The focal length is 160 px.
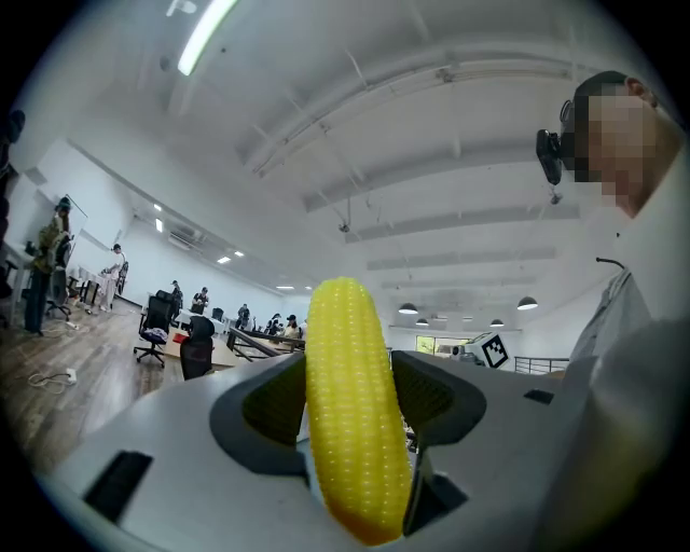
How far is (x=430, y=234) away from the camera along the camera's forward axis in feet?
11.538

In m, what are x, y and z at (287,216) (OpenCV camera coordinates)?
(-1.069, -1.096, 2.841)

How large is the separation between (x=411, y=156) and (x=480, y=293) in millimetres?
5774

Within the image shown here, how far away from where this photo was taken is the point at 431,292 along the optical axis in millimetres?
5915

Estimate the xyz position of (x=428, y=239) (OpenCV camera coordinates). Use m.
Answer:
(2.054, -0.869, 3.716)

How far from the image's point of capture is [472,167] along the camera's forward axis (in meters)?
1.641

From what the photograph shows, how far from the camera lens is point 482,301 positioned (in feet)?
17.246

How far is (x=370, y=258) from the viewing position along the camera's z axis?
16.641 ft

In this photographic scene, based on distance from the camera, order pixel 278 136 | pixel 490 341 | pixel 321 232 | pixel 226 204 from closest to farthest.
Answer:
pixel 490 341
pixel 278 136
pixel 226 204
pixel 321 232

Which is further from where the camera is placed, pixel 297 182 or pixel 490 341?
pixel 297 182

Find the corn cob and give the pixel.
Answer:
(352, 421)

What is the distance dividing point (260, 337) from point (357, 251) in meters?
3.388

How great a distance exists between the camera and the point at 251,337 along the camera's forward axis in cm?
170.8

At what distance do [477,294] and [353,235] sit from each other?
17.150 feet

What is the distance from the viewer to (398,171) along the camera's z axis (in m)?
2.228

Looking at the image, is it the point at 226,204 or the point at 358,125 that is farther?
the point at 226,204

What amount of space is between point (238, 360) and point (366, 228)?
11.663 feet

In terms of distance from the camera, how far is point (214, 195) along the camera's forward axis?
5.723 feet
